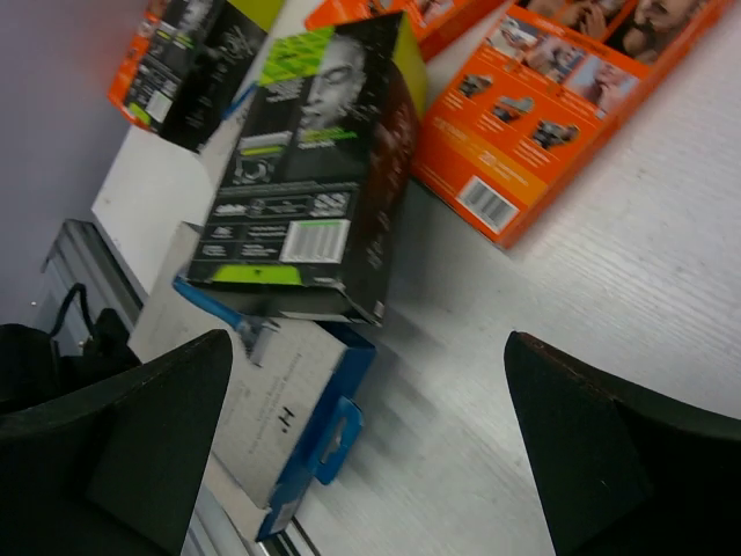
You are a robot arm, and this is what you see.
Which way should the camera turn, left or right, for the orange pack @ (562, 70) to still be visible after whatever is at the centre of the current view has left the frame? Right
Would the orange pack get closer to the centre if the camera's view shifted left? No
